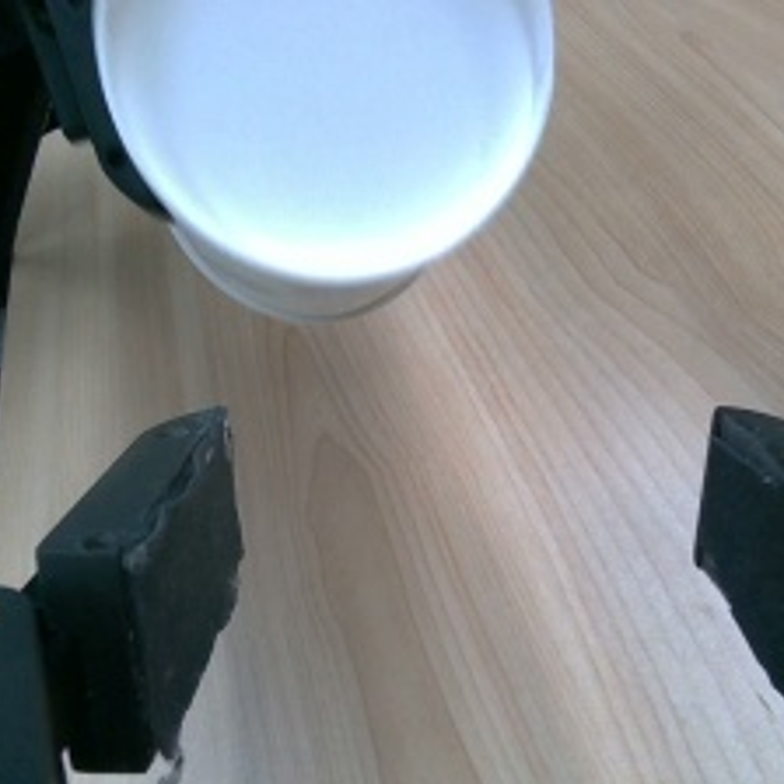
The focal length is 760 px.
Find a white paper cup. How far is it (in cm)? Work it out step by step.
Pixel: (330, 120)
Opposite edges: (134, 161), (526, 161)
Apparent span = 526 − 134 = 392 px
Physical span ≈ 4.9 cm
Distance from the camera = focal length × physical span / apparent span = 760 × 4.9 / 392 = 9.5 cm
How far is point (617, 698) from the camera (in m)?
0.186
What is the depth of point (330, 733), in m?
0.197
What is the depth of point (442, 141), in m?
0.098
